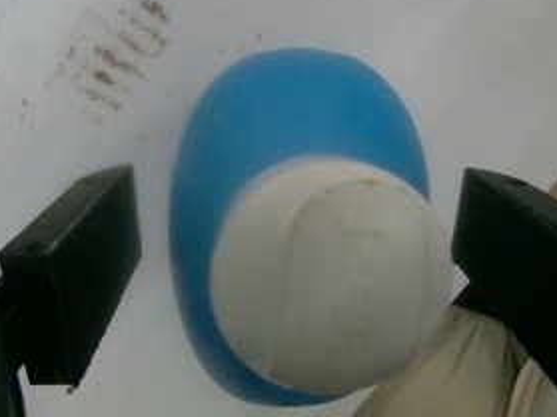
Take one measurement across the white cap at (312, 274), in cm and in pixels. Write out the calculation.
Real size ≈ 3.0 cm
Endpoints: (212, 263), (448, 289)
Apparent size = sqrt((448 - 212)^2 + (289 - 263)^2) = 237 px
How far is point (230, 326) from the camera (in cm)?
5.6
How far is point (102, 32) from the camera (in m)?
0.229
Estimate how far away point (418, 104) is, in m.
0.241
